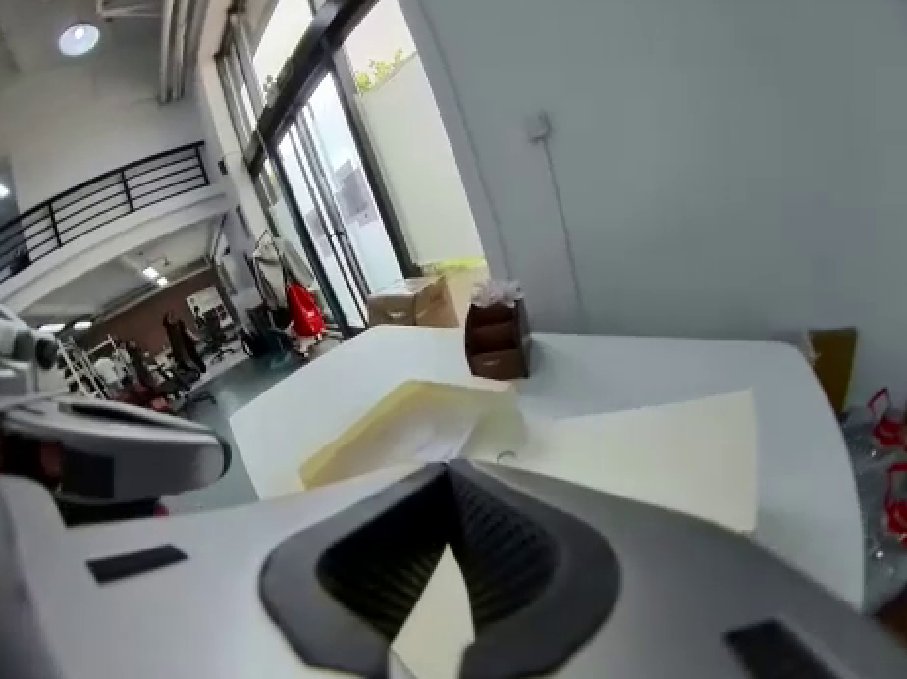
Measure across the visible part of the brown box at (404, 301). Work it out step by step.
Physical span: about 51.0 cm
Edge pixels: (368, 301), (450, 301)
Apparent span = 450 - 368 = 82 px
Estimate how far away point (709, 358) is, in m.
0.36
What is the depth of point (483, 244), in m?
1.25
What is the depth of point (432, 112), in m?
1.43
